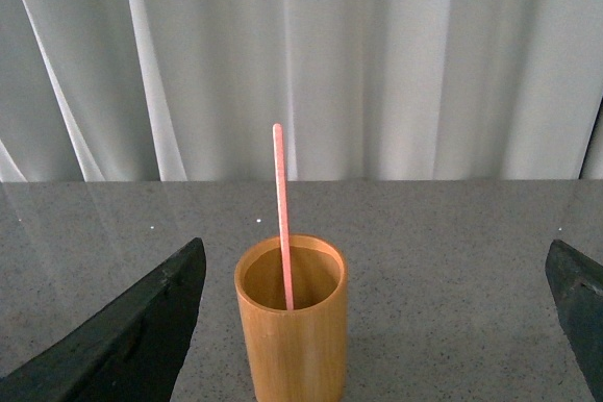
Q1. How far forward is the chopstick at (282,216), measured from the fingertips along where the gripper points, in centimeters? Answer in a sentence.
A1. In the gripper's forward direction, the gap from the tips to the chopstick at (282,216) measures 18.3 cm.

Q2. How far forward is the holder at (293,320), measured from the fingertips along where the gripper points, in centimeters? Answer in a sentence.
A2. In the gripper's forward direction, the gap from the tips to the holder at (293,320) measures 10.5 cm.

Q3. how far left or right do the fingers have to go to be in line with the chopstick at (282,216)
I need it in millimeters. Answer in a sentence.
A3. To line the gripper up with the chopstick at (282,216), it needs to move 48 mm to the left.

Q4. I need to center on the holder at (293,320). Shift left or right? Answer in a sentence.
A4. Relative to the gripper, the holder at (293,320) is on the left.

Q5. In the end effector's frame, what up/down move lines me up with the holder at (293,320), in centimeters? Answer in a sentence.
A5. The up/down offset of the holder at (293,320) from the tool axis, in the gripper's frame, is 15.8 cm down.

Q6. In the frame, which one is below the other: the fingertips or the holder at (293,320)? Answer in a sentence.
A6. In the frame, the holder at (293,320) is below the fingertips.

